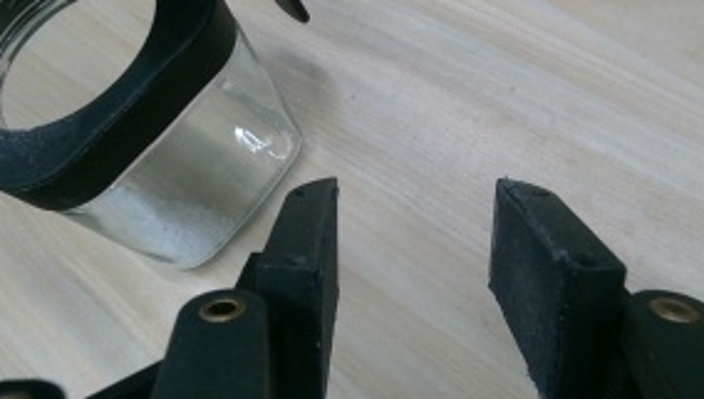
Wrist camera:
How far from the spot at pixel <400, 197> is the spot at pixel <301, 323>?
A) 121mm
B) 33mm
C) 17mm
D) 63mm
A) 121mm
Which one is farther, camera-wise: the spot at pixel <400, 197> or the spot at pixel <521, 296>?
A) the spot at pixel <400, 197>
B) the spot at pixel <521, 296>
A) the spot at pixel <400, 197>
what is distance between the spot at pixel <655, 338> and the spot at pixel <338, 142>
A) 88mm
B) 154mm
B) 154mm
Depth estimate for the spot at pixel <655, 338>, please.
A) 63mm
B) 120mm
A) 63mm
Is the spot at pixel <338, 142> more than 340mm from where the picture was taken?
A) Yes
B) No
B) No
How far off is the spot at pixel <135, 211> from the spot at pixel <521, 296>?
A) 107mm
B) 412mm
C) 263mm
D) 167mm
A) 107mm
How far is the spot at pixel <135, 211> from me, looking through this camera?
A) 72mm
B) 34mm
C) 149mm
C) 149mm
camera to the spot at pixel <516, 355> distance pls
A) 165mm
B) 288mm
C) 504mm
A) 165mm
